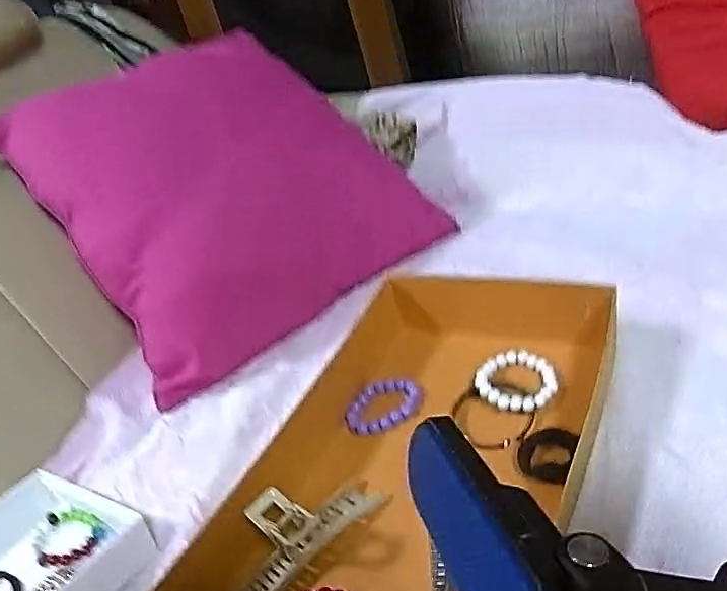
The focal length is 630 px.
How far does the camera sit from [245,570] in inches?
15.08

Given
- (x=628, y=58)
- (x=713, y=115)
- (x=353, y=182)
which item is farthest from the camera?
(x=628, y=58)

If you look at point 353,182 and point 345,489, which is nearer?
point 345,489

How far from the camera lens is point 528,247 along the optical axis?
64.9cm

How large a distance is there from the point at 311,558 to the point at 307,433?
0.309ft

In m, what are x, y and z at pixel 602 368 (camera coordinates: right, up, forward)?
(0.160, -0.048, 0.389)

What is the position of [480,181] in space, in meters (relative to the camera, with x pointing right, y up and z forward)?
(0.159, 0.145, 0.808)

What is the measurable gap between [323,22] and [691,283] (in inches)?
32.37

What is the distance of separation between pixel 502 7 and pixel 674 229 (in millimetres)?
749

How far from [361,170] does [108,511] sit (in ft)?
1.439

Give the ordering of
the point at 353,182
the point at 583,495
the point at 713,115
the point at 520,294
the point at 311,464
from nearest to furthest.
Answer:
1. the point at 583,495
2. the point at 311,464
3. the point at 520,294
4. the point at 353,182
5. the point at 713,115

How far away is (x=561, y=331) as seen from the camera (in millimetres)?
491

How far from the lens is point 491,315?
0.515 metres

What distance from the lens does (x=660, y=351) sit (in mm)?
471

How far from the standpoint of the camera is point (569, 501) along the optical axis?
1.141ft

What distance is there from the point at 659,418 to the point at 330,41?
0.919 metres

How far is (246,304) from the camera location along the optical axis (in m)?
0.566

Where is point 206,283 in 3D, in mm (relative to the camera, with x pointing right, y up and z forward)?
(-140, 11, 545)

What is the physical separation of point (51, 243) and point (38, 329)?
0.096m

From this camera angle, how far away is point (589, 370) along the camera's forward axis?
46.5 cm

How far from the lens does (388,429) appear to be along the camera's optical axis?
472 mm

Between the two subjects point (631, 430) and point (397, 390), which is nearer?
point (631, 430)

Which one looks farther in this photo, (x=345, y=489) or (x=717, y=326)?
(x=717, y=326)
